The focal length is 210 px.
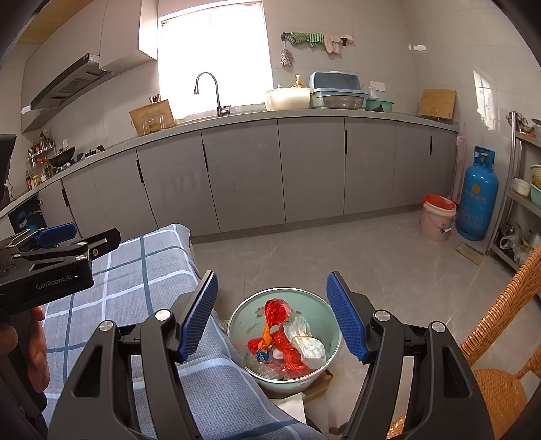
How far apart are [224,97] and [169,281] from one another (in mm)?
1541

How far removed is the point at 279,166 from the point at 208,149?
414 millimetres

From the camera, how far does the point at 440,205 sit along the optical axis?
1.050 meters

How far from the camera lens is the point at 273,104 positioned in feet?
3.447

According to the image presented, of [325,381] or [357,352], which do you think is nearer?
[357,352]

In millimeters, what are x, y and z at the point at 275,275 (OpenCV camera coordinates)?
(24, 274, 1059)

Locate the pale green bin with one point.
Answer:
(335, 325)

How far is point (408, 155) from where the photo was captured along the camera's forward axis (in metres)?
1.213

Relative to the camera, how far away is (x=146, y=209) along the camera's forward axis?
117.9cm

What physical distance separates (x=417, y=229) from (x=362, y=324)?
1553 millimetres

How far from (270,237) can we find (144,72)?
1742 millimetres

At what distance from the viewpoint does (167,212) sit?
1.210 m

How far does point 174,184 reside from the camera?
1.137 m

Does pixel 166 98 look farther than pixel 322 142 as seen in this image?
Yes

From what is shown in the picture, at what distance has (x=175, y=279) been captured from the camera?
0.353 metres

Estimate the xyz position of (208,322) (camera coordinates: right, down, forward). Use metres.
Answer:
(-0.093, 0.149, 0.276)

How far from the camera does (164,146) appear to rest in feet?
3.358

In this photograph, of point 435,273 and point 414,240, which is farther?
point 414,240
